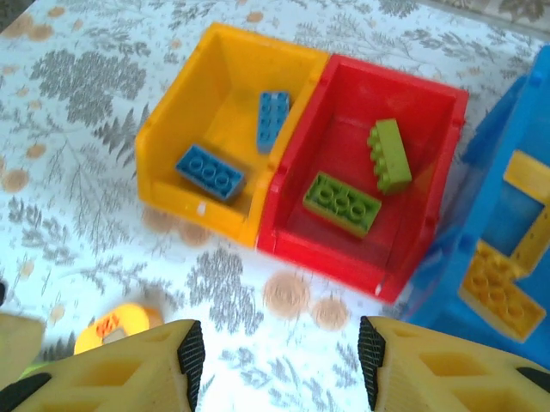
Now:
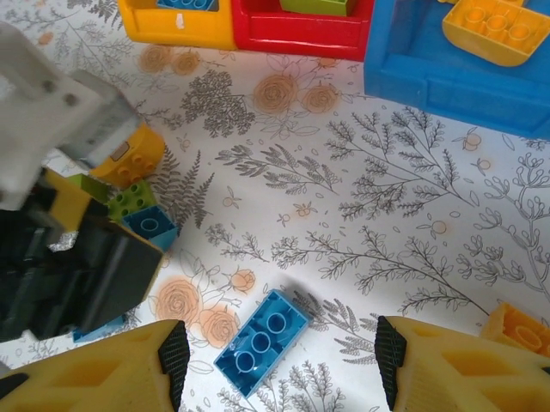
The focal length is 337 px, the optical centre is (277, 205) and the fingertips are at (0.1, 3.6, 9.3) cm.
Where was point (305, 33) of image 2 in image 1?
[329, 265]
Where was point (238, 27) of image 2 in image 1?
[264, 239]
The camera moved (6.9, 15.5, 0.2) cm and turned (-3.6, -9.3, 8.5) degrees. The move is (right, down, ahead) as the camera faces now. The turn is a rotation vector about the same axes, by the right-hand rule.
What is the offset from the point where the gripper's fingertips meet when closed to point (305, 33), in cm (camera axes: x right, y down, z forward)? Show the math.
In image 1: (329, 265)
Lens distortion: small
With the camera's turn undone = (329, 265) rotated by (3.6, 9.3, -8.5) degrees = (393, 233)
Disparity in y = 233 - 33 = 200 px
Pixels from centre = 233 - 205 = 28 px
Depth = (focal length * move down - pixels from centre * move ahead) / disparity = (337 * 15.5 - 28 * 0.2) / 200 = (5223.5 - 5.6) / 200 = 5217.9 / 200 = 26.1 cm
Right of the camera: about 2.2 cm
Down from the camera: about -13.5 cm
From the fingertips = (right, down, depth) - fingertips = (2.2, -13.5, 26.1) - (0.1, 3.6, 9.3) = (2.1, -17.1, 16.8) cm
Would closing now pinch that exact spot? no
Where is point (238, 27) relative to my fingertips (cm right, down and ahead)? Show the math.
In image 1: (264, 239)
Lens distortion: small
With the camera's turn undone = (264, 239) rotated by (3.6, 9.3, -8.5) degrees = (322, 215)
Disparity in y = 215 - 27 = 188 px
Pixels from centre = 215 - 205 = 10 px
Depth = (focal length * move down - pixels from centre * move ahead) / disparity = (337 * 15.5 - 10 * 0.2) / 188 = (5223.5 - 2) / 188 = 5221.5 / 188 = 27.8 cm
Right of the camera: about -3.3 cm
Down from the camera: about -14.9 cm
From the fingertips = (right, down, depth) - fingertips = (-3.3, -14.9, 27.8) - (0.1, 3.6, 9.3) = (-3.4, -18.5, 18.5) cm
Would closing now pinch that exact spot? no
